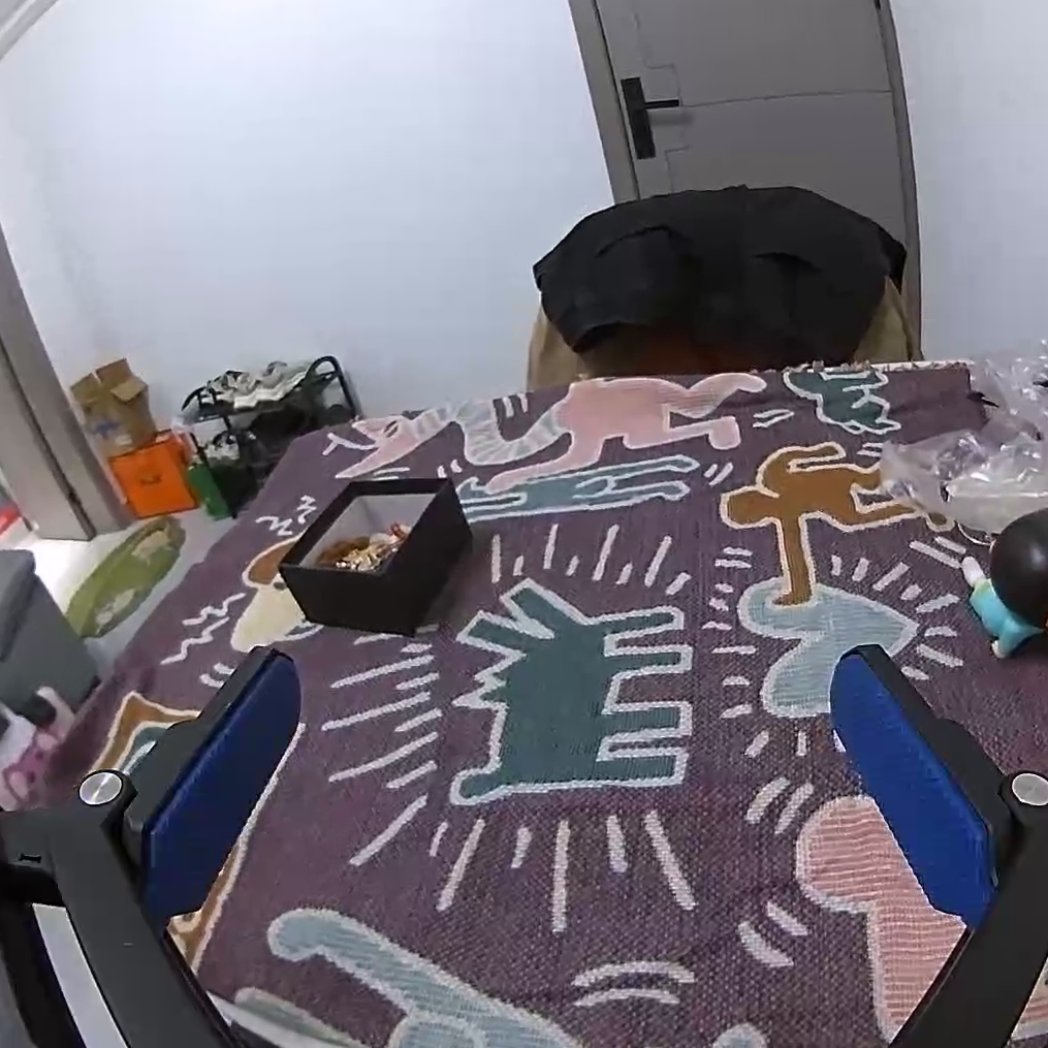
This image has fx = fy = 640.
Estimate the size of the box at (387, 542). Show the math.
True size ≈ 14.3 cm
Endpoints: (327, 625), (433, 479)
Apparent size = √((433 - 327)² + (625 - 479)²) = 180 px
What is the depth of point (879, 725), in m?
0.091
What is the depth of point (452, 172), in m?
1.715
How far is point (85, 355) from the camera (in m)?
2.225
